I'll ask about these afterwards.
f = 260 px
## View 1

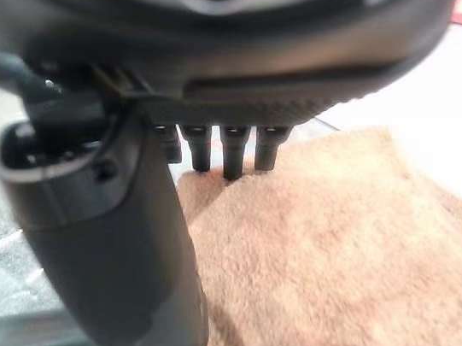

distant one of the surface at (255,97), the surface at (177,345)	the surface at (177,345)
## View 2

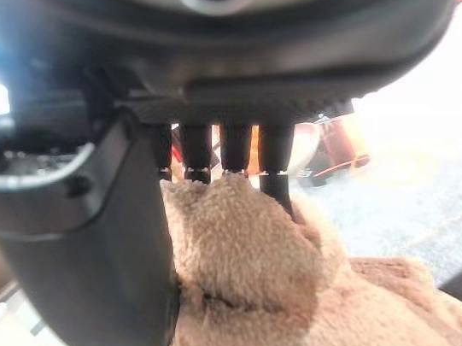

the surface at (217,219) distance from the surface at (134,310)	3.2 cm
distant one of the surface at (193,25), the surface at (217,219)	the surface at (217,219)
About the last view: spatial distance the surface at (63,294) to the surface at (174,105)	5.3 cm
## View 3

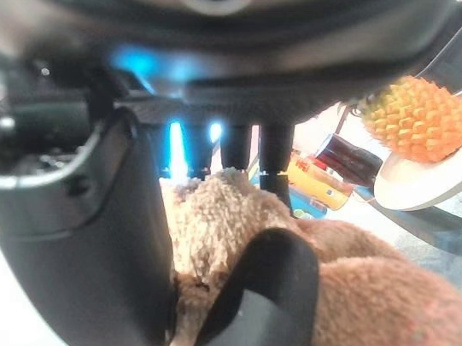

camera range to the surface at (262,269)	6.5 cm
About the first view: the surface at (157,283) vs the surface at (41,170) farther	the surface at (157,283)
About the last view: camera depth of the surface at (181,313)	7.1 cm
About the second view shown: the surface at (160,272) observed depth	6.7 cm
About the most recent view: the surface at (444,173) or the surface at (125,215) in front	the surface at (125,215)
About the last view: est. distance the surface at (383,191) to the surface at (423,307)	37.5 cm
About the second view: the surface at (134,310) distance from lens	6.4 cm
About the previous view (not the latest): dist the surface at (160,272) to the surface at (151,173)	2.7 cm
